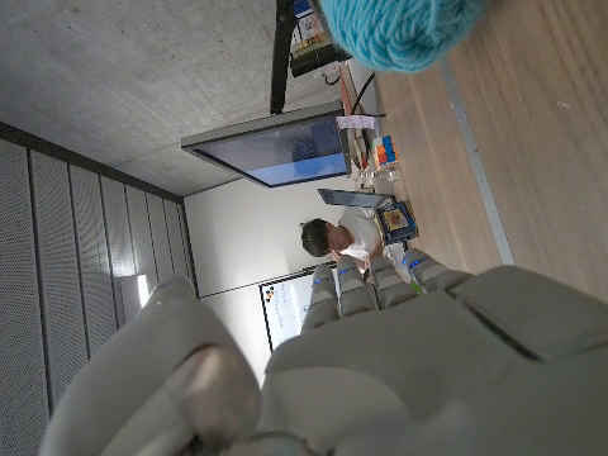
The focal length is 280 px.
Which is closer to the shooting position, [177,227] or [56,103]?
[56,103]

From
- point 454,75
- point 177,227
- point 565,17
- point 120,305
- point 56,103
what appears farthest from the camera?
point 177,227

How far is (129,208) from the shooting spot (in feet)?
6.34

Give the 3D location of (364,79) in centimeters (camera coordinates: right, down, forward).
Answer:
(14.9, -34.1, 72.7)

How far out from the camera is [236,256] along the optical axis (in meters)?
2.43

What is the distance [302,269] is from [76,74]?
1.72m

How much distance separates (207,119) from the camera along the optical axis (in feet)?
5.48

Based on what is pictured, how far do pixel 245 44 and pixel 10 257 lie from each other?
1335 millimetres

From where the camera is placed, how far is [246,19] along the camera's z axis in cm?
114.4

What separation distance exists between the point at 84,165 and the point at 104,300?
75.9cm

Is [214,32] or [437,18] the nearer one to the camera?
[437,18]

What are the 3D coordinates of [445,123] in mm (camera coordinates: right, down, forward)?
(146, -99, 302)

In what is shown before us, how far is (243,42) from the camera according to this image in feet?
4.08

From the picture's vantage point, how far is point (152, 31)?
42.39 inches

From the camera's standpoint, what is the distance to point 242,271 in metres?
2.40

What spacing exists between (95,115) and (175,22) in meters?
0.68

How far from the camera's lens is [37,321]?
1.22 meters

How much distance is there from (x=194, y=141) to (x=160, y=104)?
1042mm

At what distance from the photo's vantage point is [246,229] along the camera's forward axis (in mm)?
2452

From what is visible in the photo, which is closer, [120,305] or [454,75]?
[454,75]

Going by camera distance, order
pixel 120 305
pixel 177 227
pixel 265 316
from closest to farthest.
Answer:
pixel 120 305 → pixel 265 316 → pixel 177 227

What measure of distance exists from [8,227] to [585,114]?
1.79 metres

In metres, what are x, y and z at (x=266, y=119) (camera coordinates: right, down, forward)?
(-0.081, -0.210, 0.606)
